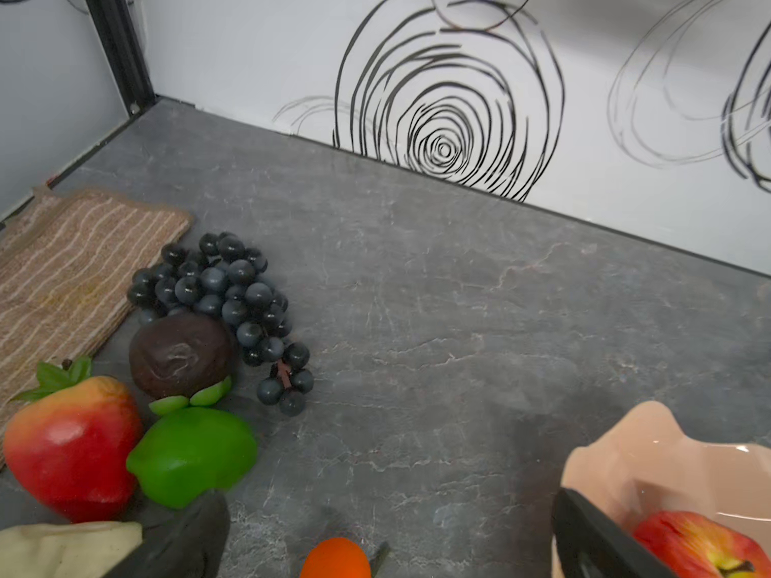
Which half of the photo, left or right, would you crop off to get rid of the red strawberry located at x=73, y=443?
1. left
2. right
1

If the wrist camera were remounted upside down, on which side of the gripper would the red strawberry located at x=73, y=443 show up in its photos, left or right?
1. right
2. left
1

